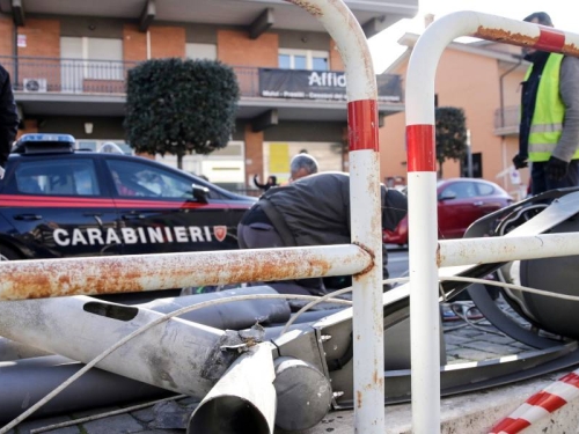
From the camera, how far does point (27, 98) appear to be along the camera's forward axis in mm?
17385

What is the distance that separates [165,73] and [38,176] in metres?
10.8

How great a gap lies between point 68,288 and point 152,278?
17 cm

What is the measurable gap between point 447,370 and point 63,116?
19324mm

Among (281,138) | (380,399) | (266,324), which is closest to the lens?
(380,399)

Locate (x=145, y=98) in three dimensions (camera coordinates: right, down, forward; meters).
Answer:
(-3.77, -3.09, 15.70)

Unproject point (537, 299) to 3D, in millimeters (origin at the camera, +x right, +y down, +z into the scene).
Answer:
(1167, 388, 2977)

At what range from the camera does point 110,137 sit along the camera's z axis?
789 inches

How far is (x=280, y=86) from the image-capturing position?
20130mm

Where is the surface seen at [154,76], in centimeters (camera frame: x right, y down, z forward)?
(-351, -364, 1563)

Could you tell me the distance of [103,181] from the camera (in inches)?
223

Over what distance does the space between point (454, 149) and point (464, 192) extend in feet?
47.0

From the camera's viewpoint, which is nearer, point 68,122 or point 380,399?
point 380,399

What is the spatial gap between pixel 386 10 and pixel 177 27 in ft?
23.6

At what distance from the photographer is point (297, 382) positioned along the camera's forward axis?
1.80 metres

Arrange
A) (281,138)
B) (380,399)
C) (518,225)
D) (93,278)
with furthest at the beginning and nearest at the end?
(281,138) > (518,225) > (380,399) > (93,278)

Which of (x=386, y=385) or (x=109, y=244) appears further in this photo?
(x=109, y=244)

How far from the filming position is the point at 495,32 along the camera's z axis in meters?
1.91

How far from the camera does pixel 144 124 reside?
15.8m

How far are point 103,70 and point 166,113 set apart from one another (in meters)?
4.94

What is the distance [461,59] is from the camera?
3441cm

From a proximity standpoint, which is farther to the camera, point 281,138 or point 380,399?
point 281,138

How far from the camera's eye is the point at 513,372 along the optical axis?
100 inches
